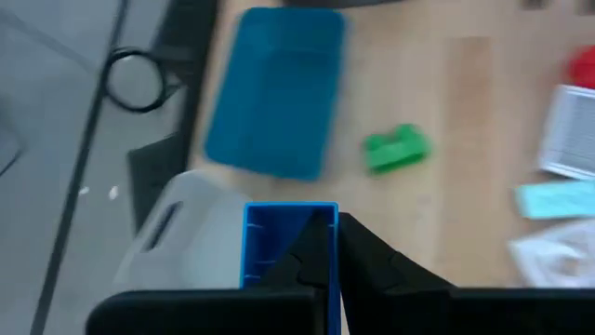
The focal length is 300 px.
Operator: Estimate depth: the spot at (36,22).
Robot: Close to 177.1 centimetres.
Operator: what is distance of the small blue brick @ (270,244) to the camera
Robot: I'd say 11.1 centimetres.
Operator: Is the spot at (363,46) nearer to the camera than the spot at (60,295), or the other way round?
Robot: The spot at (363,46) is closest.
Operator: i need the depth for the spot at (541,164)
Robot: I'd say 28.6 centimetres.
Operator: Please identify which of the spot at (508,134) and the spot at (208,104) is nearest the camera.
Robot: The spot at (508,134), it seems.
Operator: Would you say the spot at (324,276) lies more than 13 centimetres from where the camera is? Return a boolean.
Robot: False
